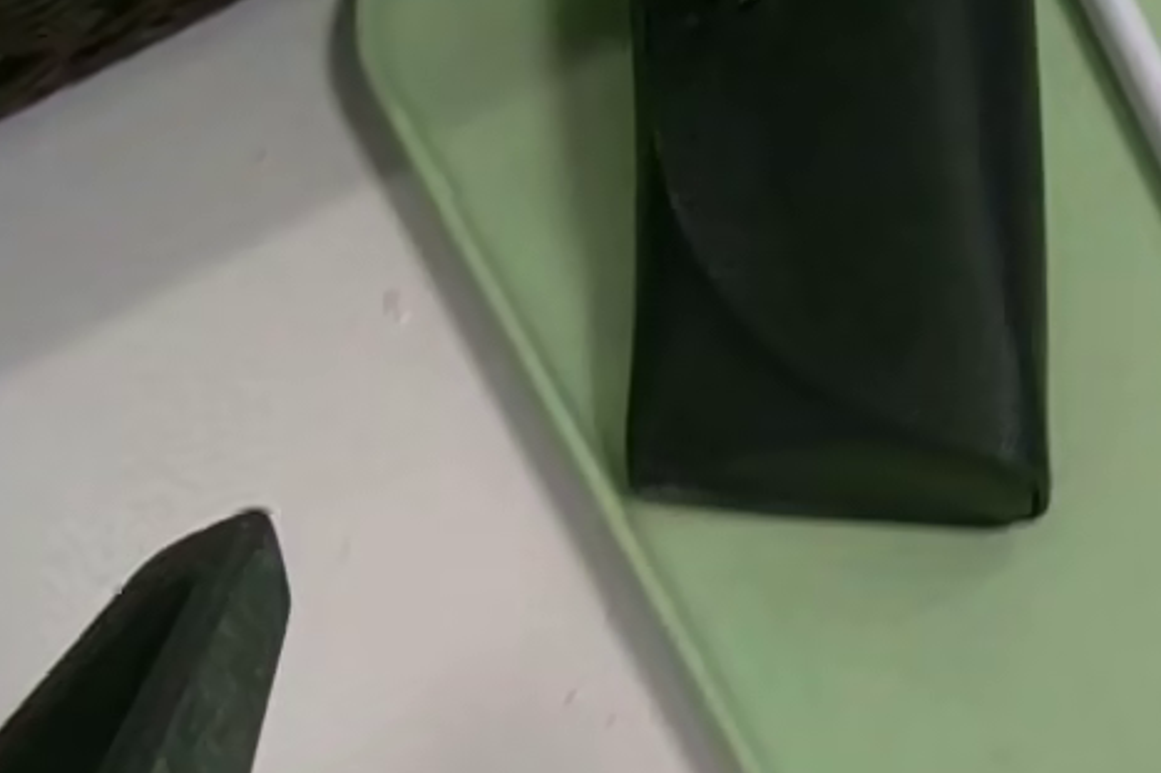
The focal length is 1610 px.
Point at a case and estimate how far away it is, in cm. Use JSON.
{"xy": [826, 115], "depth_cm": 26.7}
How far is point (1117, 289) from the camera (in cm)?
30.1
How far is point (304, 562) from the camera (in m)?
0.294
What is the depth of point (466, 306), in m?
0.305
